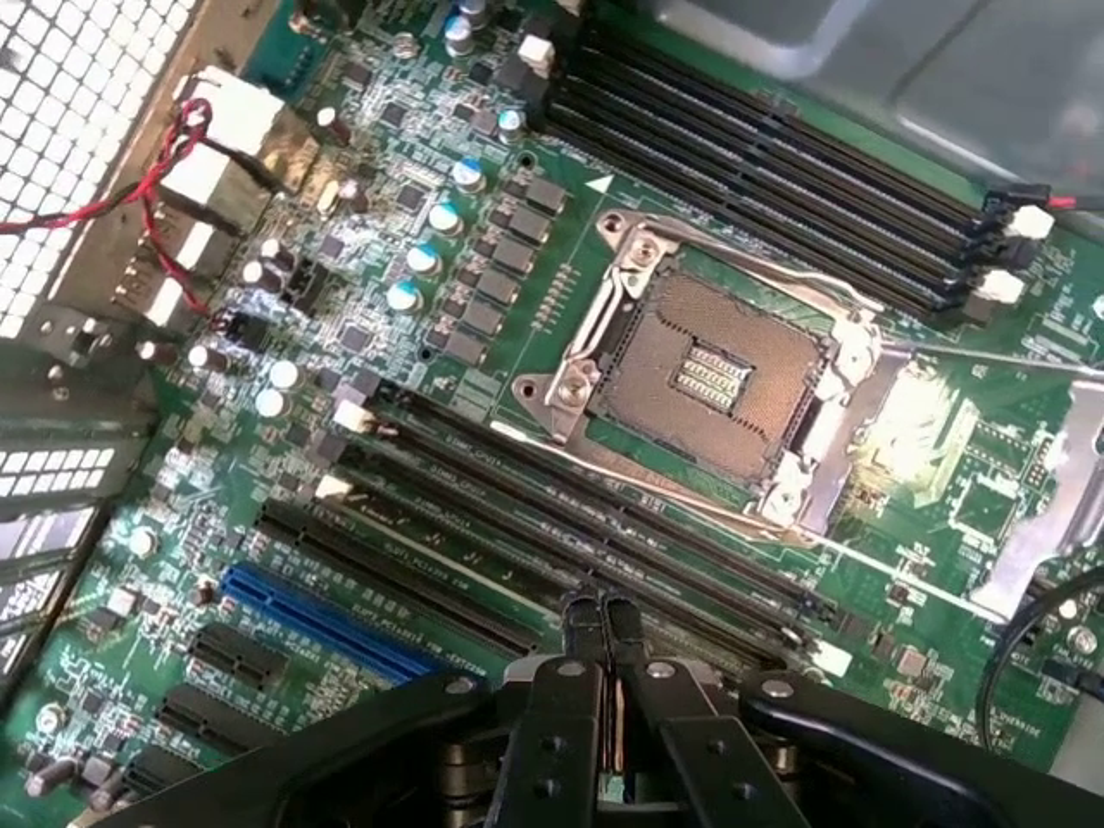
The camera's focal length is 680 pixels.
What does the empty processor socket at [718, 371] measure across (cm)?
5.9cm
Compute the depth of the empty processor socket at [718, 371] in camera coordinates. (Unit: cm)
20.4cm
